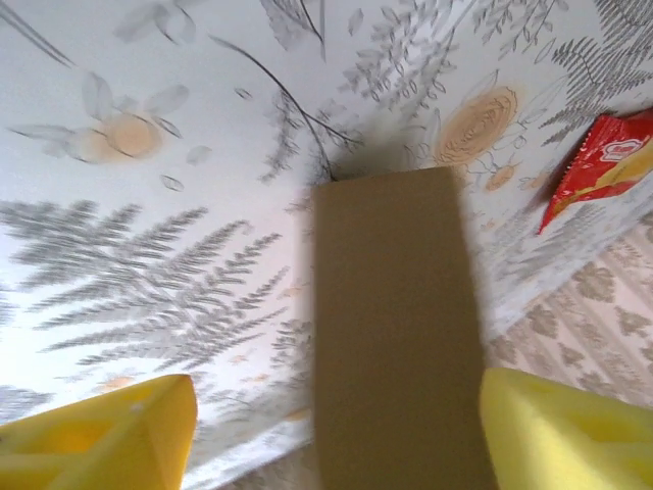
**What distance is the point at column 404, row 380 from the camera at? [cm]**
10.4

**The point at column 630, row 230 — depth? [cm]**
50.7

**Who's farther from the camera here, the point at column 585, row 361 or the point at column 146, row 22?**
point at column 585, row 361

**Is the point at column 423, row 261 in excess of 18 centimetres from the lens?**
no

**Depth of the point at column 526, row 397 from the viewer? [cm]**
7.4

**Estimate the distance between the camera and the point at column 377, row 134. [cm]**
13.9

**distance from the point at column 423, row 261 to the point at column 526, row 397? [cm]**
4.9

